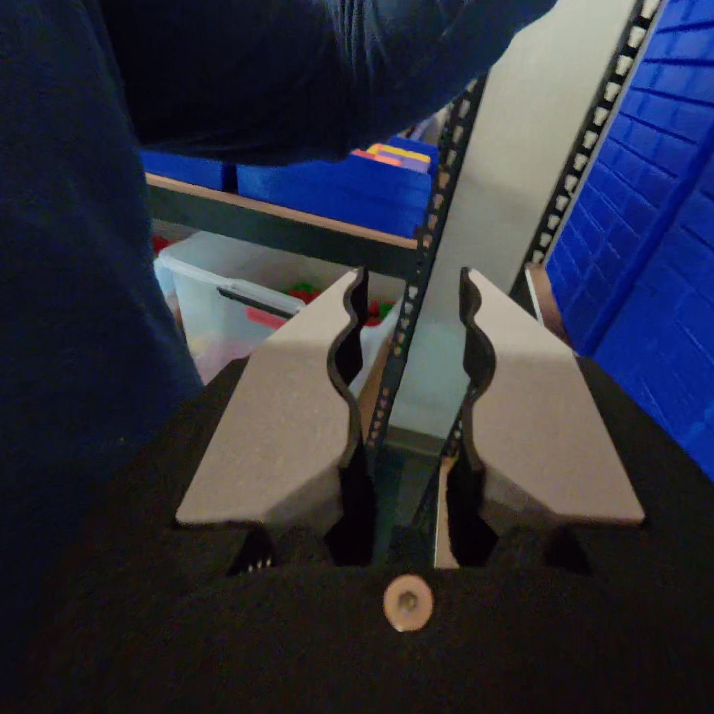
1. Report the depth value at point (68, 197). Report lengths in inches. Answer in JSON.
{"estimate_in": 6.9}
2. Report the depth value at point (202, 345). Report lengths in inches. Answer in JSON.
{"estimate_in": 33.0}
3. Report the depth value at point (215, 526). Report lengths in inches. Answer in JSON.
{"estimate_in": 2.7}
